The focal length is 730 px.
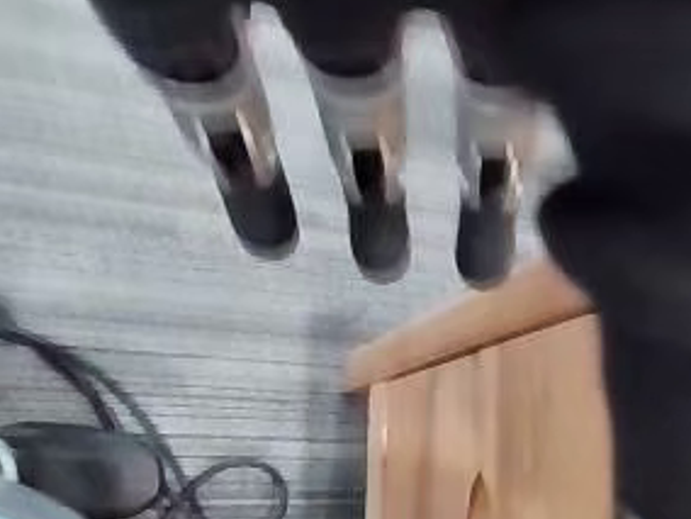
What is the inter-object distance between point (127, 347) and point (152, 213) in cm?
10.6

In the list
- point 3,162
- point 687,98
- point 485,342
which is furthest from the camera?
point 3,162

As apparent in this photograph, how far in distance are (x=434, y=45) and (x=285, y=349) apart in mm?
315

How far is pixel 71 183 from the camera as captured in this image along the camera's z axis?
2.001 ft

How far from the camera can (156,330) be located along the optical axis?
0.596 meters

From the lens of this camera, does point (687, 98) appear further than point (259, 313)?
No

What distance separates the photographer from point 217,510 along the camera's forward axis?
22.53 inches

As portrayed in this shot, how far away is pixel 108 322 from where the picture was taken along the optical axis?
0.591 m

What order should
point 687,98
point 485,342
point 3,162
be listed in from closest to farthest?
1. point 687,98
2. point 485,342
3. point 3,162

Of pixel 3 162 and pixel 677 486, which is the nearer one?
pixel 677 486

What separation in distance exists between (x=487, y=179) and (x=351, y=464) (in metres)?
0.487

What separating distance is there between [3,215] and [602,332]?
1.959ft

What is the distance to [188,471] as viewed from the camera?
57.5 cm

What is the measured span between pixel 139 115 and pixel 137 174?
1.84 inches

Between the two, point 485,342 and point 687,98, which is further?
point 485,342

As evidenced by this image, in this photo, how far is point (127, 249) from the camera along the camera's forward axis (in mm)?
606

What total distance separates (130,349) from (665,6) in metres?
0.580

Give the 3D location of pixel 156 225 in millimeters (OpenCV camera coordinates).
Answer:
(-143, -22, 615)

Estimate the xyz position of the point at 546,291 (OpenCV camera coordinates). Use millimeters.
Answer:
(81, 13, 293)

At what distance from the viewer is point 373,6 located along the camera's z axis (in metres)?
0.081

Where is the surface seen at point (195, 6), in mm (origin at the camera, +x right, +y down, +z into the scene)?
(-16, -27, 91)

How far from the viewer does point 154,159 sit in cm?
62.8

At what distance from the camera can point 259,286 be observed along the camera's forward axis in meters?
0.622
